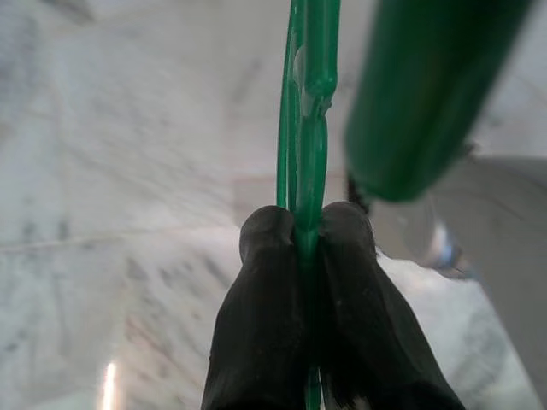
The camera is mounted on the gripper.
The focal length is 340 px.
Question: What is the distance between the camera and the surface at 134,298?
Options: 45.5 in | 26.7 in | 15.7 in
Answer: 26.7 in

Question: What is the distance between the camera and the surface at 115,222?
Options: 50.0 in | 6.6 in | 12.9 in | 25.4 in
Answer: 25.4 in

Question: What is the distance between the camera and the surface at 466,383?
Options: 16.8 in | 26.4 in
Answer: 26.4 in

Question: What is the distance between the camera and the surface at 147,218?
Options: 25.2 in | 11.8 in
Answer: 25.2 in

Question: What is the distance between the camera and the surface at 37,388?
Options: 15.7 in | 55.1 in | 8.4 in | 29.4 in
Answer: 29.4 in

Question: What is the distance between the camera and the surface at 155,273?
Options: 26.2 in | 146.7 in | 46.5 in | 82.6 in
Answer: 26.2 in

